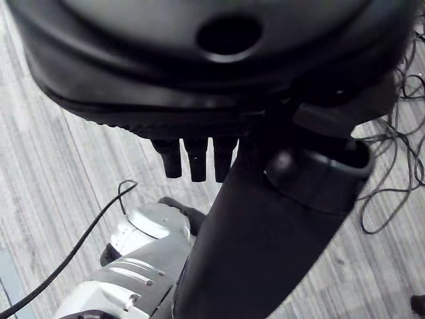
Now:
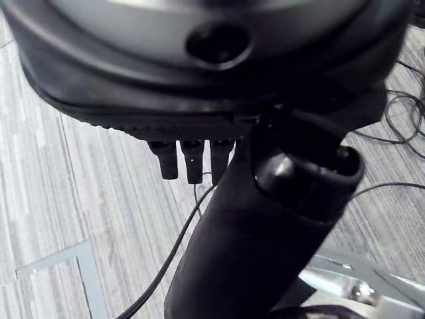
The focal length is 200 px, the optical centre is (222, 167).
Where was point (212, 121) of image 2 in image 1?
on the gripper
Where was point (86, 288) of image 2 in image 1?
[10, 296]
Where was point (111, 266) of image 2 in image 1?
[34, 274]
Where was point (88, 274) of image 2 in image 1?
[10, 282]
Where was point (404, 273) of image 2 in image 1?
hidden
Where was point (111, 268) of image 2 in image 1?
[34, 276]
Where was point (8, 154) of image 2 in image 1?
out of view
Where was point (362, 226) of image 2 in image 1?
hidden
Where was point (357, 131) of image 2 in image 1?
hidden
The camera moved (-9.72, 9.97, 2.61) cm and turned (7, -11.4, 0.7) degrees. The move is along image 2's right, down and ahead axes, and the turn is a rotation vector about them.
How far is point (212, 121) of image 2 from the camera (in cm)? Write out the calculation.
Same point in image 1: it moves with the camera, so can't triangulate
Estimated depth ≈ 6.9 cm
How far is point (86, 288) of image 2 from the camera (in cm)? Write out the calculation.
Same point in image 1: (10, 296)
Lens distortion: too large to triangulate
Estimated depth ≈ 66.4 cm
